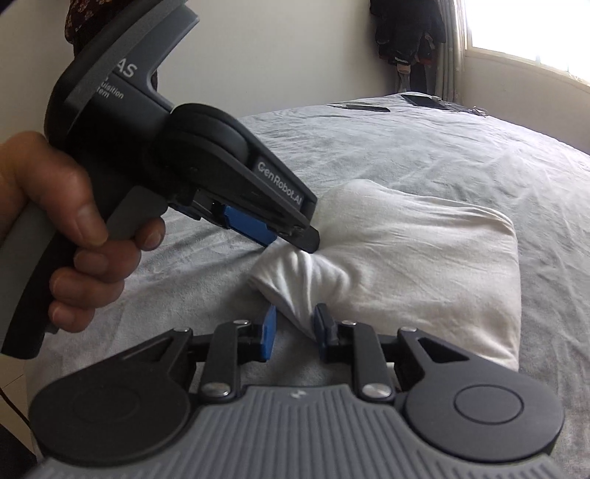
Which is closer: point [281, 359], point [283, 270]? Answer in a sentence.
=> The nearer one is point [281, 359].
Please give distance of point [163, 133] from point [391, 124]. [cm] Tell me briefly.
=> approx 68.3 centimetres
depth of point [521, 255]
[cm] Tell me briefly.
=> Approximately 19.0 centimetres.
